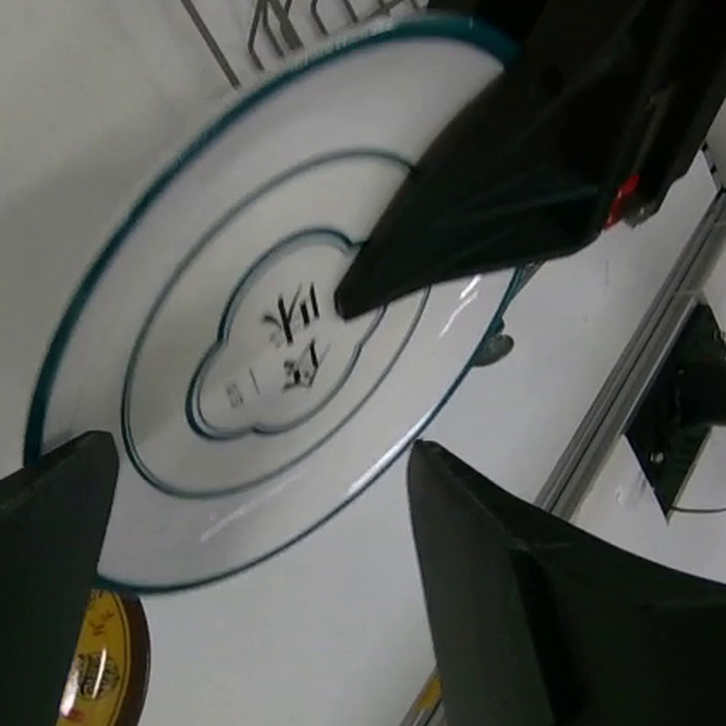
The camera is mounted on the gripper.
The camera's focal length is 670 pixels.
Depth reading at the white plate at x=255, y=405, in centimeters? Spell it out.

nineteen centimetres

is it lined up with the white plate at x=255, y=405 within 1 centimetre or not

no

